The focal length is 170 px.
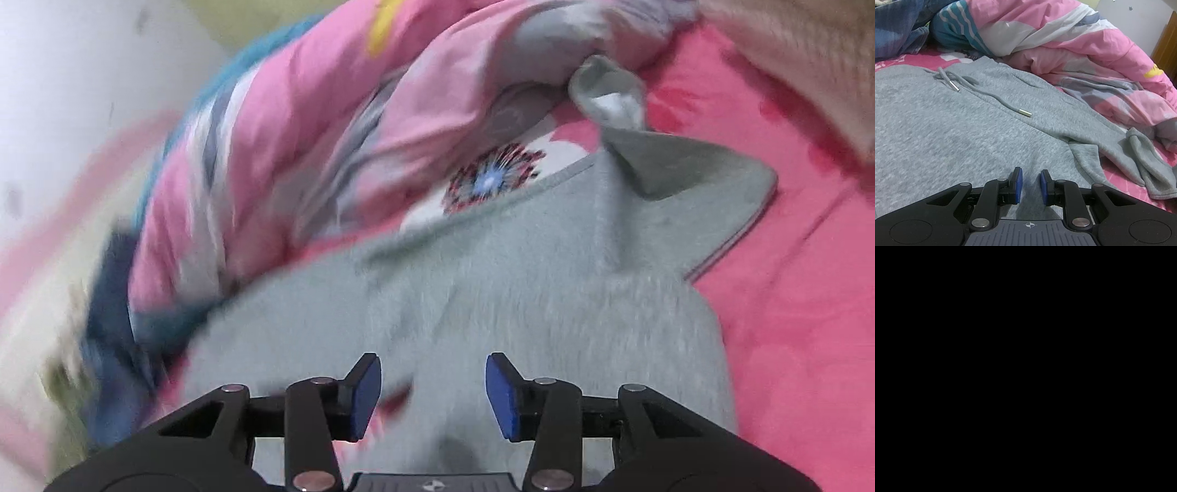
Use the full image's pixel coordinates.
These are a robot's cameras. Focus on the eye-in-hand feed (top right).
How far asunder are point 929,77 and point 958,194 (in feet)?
0.683

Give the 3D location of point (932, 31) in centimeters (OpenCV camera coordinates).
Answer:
(-23.9, -23.8, 34.1)

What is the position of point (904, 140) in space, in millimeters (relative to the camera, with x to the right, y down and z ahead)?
(-107, 14, 121)

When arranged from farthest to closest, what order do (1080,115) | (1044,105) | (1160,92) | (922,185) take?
(1160,92), (1080,115), (1044,105), (922,185)

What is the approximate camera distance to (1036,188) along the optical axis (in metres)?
0.137

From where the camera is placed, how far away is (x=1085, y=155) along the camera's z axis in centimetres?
20.8

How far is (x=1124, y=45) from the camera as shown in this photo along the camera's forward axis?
0.416 m

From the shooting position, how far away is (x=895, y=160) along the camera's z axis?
10.3 centimetres

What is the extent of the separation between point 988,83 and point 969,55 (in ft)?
0.694

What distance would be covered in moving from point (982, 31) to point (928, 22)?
0.493 feet

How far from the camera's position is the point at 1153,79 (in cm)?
46.3

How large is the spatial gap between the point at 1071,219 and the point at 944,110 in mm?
165

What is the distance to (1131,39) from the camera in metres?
1.893

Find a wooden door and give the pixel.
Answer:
(1175,49)

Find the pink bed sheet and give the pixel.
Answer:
(878,65)

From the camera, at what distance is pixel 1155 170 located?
0.234m

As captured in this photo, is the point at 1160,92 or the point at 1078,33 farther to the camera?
the point at 1160,92

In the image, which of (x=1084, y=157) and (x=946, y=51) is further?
(x=946, y=51)

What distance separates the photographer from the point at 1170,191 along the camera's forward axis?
18.6cm
